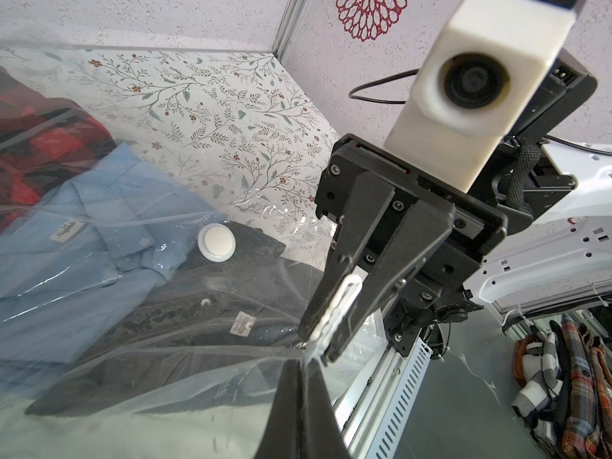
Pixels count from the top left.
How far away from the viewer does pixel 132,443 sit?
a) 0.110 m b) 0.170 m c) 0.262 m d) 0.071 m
c) 0.262 m
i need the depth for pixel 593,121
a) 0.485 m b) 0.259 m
a) 0.485 m
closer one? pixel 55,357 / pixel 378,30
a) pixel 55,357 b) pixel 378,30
a) pixel 55,357
